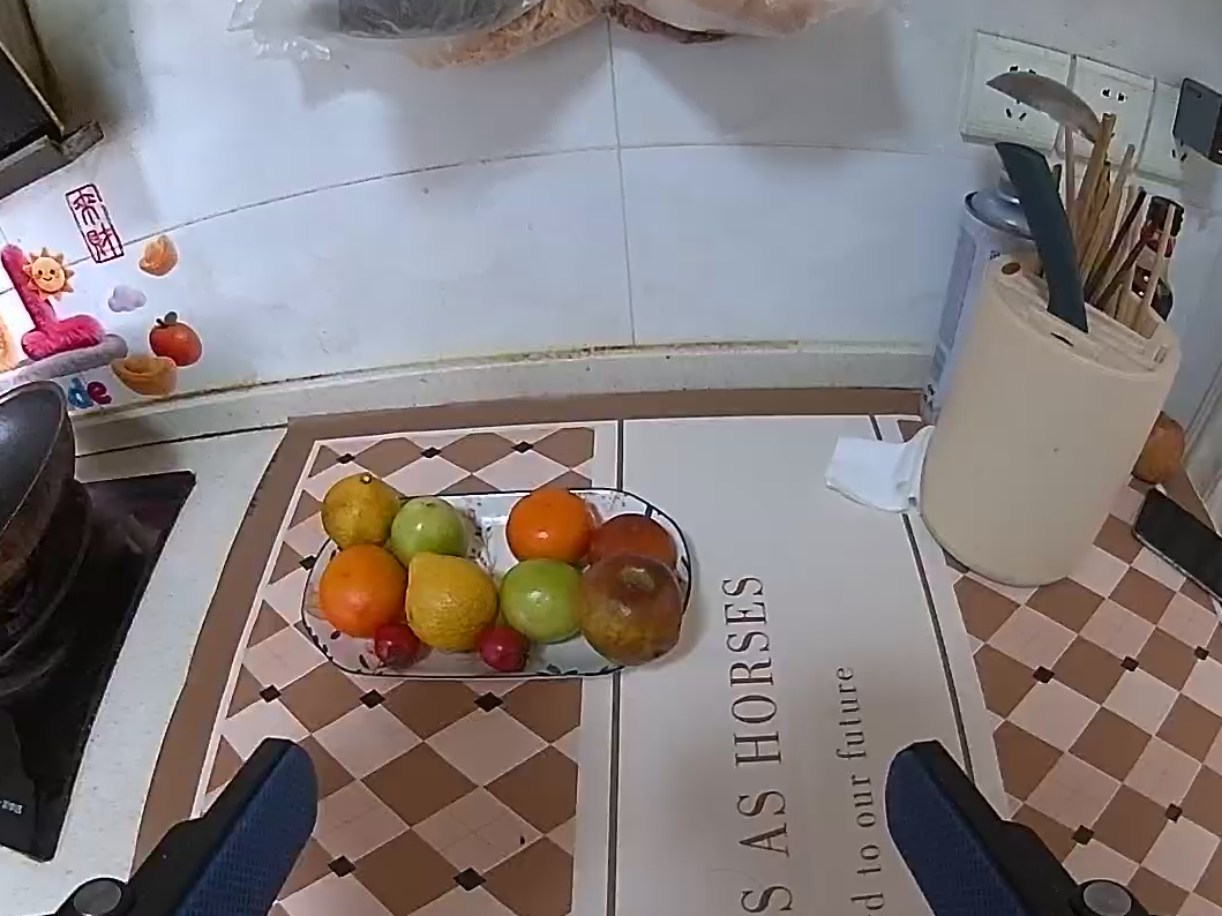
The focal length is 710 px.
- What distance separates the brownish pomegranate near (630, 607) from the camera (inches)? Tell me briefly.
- Relative to the camera, the brownish pomegranate near (630, 607) sits at a depth of 15.5in.
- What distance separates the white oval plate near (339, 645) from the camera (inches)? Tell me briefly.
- Relative to the camera, the white oval plate near (339, 645) sits at a depth of 18.6in.
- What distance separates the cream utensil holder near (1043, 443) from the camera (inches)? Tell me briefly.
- Relative to the camera, the cream utensil holder near (1043, 443) sits at a depth of 15.0in.
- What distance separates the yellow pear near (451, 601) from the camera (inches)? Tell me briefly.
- Relative to the camera, the yellow pear near (451, 601) sits at a depth of 17.1in.
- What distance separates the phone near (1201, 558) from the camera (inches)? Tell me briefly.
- Relative to the camera, the phone near (1201, 558) sits at a depth of 17.8in.
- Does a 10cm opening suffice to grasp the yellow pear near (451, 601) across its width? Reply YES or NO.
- YES
